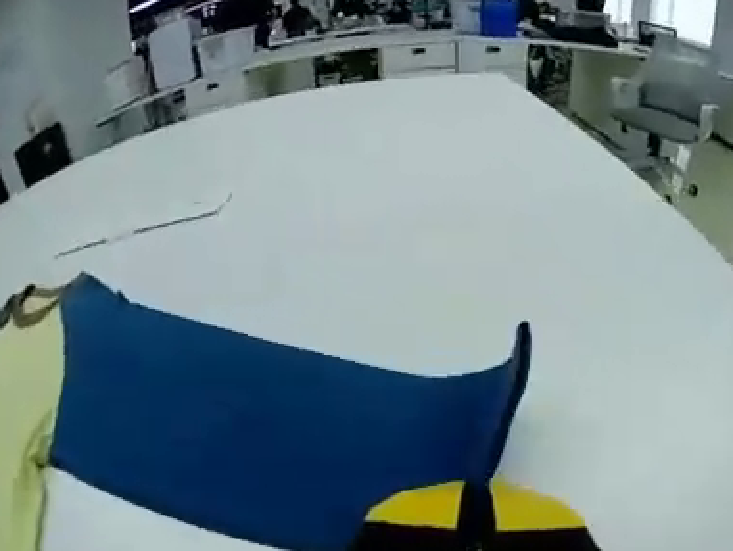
Q: Please report the distance between the lens and pixel (x=647, y=139). Round it.
A: 69 in
Q: What's the as-the-crow-flies distance from pixel (x=599, y=335) to the blue sleeve at pixel (x=265, y=427)? Round it.
A: 8 in
Q: Determine whether pixel (x=457, y=313) is positioned farther from the camera than the blue sleeve at pixel (x=265, y=427).
A: yep
Q: Please tell me the depth of pixel (x=357, y=20) as seen from the camera. Round it.
A: 177 in
